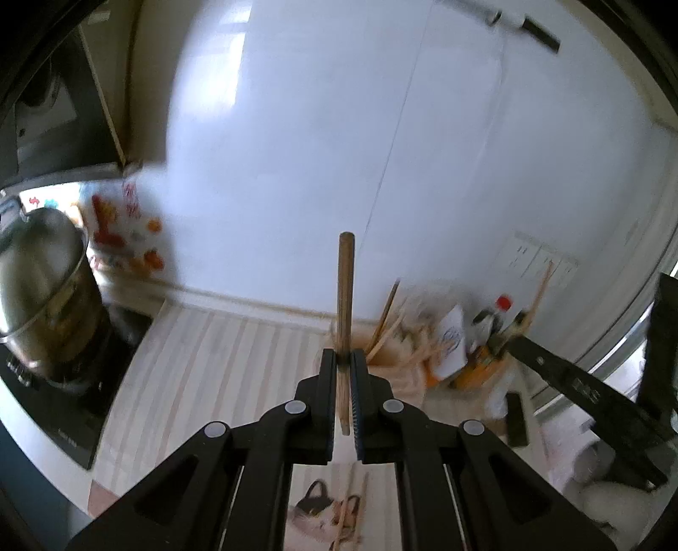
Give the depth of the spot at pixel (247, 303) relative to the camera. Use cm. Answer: 55.3
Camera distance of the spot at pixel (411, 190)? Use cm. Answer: 37.6
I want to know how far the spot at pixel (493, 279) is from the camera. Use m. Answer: 0.488
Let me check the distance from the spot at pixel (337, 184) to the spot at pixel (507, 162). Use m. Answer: 0.283
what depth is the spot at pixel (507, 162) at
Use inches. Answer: 12.7
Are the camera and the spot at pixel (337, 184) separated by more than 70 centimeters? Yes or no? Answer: no
